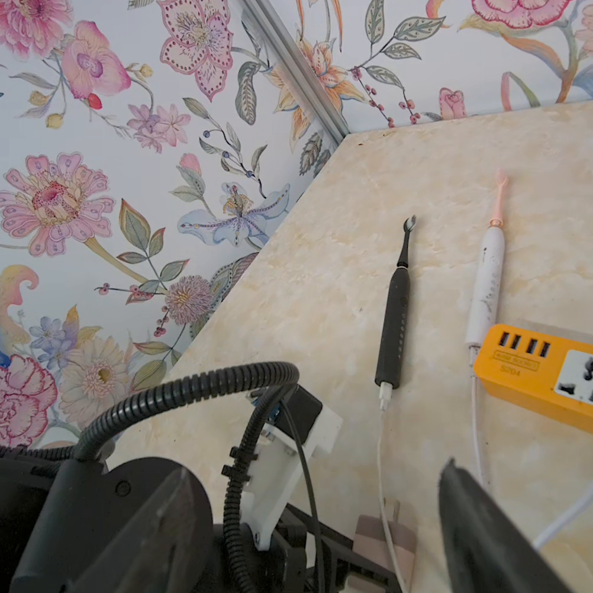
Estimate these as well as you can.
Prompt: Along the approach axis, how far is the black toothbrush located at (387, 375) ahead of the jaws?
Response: About 24.1 cm

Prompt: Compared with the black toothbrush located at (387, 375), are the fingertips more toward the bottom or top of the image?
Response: Bottom

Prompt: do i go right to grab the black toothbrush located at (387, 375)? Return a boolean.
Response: True

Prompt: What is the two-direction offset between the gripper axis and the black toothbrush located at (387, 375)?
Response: Right: 6.5 cm; down: 16.9 cm

